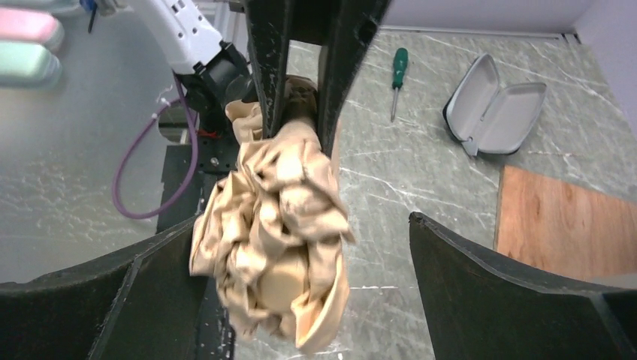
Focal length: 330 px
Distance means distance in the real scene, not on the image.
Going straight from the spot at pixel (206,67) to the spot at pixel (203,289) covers 33.8 centimetres.
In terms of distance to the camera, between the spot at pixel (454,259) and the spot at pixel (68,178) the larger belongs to the spot at pixel (68,178).
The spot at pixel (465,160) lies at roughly 55.5 centimetres from the camera.
